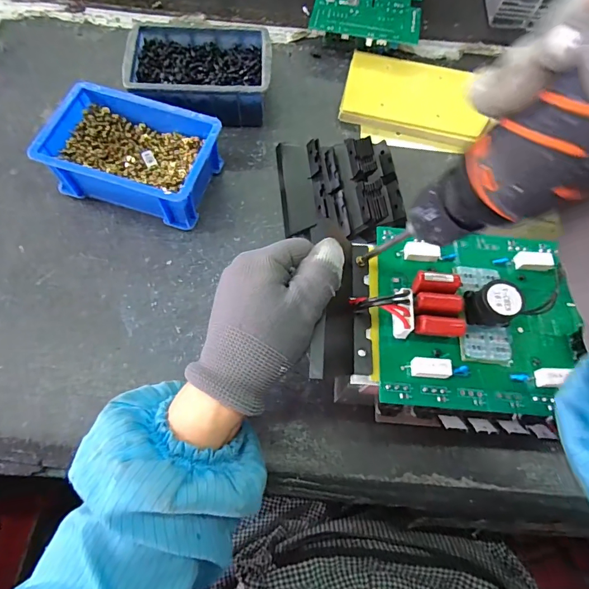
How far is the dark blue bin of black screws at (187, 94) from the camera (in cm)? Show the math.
Opposite edges: (122, 73), (271, 78)
Physical span ~ 16.3 cm
Span in pixels = sqrt((271 - 122)**2 + (78 - 73)**2) = 149 px
Focal length ~ 410 px
Distance from the camera = focal length * physical span / span in pixels = 410 * 16.3 / 149 = 44.9 cm
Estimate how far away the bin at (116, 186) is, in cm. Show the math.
Opposite edges: (47, 120), (220, 171)
Physical span ~ 17.4 cm
Span in pixels = sqrt((220 - 47)**2 + (171 - 120)**2) = 180 px
Distance from the camera = focal length * physical span / span in pixels = 410 * 17.4 / 180 = 39.6 cm
